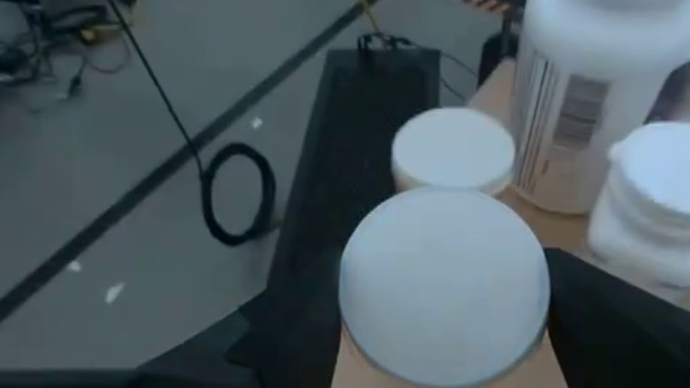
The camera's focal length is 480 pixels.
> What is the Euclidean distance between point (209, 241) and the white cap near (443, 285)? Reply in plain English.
My estimate is 144.6 cm.
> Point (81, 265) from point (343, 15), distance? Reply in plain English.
Roughly 141.9 cm in a straight line.
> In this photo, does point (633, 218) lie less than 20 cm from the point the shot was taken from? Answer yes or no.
Yes
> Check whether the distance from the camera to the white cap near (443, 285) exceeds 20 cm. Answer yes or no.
No
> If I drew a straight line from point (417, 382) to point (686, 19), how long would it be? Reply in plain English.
The distance is about 14.6 cm.
